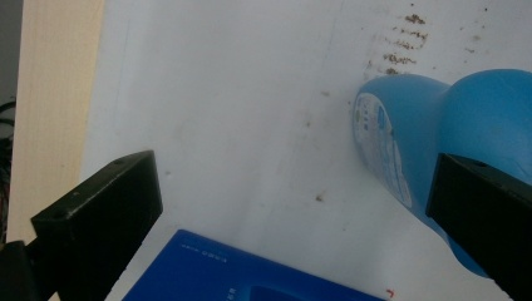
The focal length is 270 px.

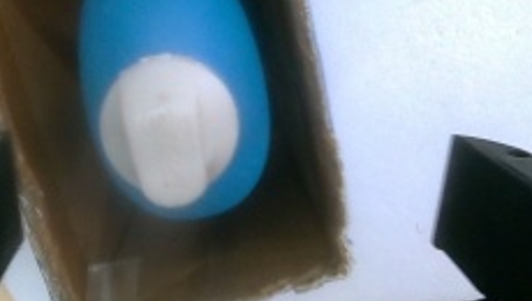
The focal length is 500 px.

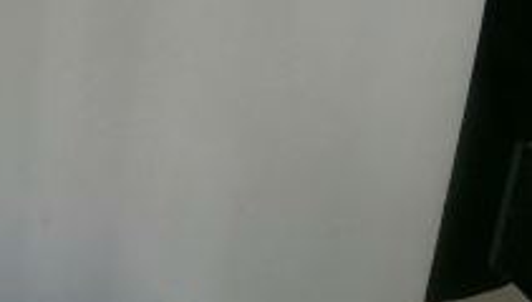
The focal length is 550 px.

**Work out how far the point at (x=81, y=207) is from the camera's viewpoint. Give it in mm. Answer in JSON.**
{"result_mm": 287}

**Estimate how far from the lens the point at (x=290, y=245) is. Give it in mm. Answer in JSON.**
{"result_mm": 316}

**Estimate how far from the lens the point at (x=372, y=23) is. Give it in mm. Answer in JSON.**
{"result_mm": 290}

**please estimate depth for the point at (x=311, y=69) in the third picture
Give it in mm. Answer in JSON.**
{"result_mm": 291}

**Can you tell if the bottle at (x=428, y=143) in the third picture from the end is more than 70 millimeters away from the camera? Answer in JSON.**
{"result": true}

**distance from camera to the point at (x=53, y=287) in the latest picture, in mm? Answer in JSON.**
{"result_mm": 296}

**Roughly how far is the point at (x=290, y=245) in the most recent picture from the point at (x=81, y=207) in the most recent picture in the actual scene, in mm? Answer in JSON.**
{"result_mm": 119}

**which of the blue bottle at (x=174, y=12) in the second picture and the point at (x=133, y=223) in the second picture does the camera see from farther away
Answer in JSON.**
{"result": "point at (x=133, y=223) in the second picture"}

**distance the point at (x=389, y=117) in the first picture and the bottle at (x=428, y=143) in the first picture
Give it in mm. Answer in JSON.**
{"result_mm": 56}

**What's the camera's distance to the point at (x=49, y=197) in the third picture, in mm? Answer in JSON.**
{"result_mm": 282}

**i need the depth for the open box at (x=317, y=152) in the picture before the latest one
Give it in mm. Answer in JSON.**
{"result_mm": 159}

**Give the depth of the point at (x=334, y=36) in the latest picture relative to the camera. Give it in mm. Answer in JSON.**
{"result_mm": 289}

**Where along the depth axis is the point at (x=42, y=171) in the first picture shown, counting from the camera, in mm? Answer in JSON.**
{"result_mm": 307}

